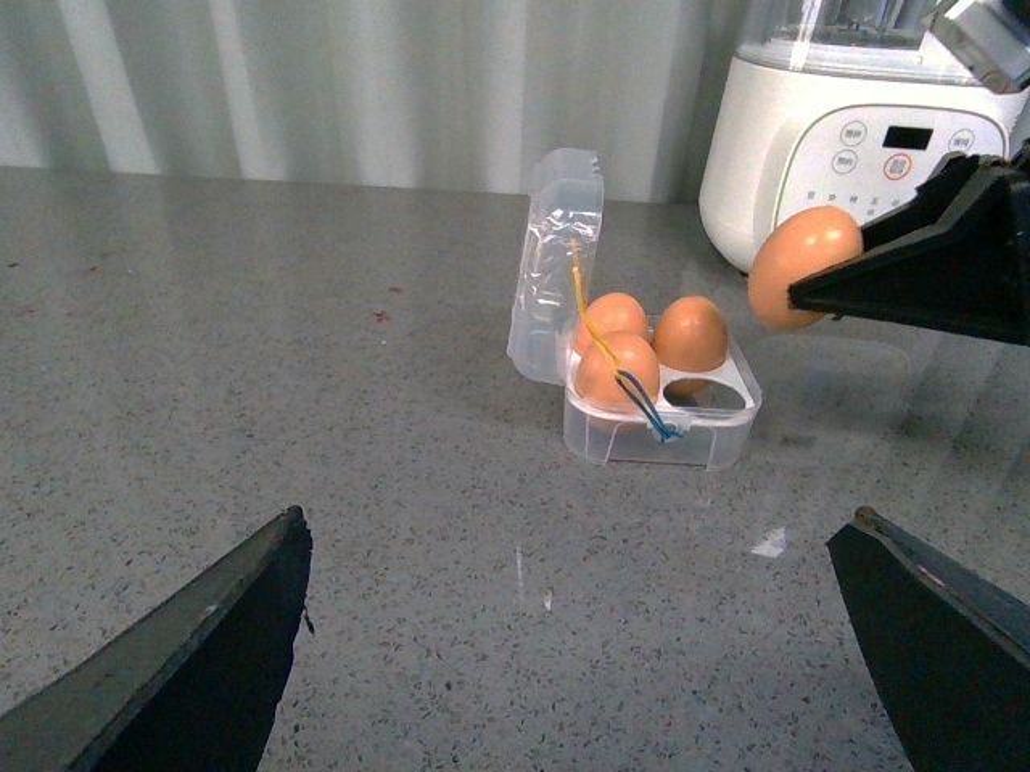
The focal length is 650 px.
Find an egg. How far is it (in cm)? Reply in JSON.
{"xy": [821, 237], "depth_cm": 26.6}
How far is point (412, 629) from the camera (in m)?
0.24
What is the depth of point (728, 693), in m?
0.23
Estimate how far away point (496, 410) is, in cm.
36.6
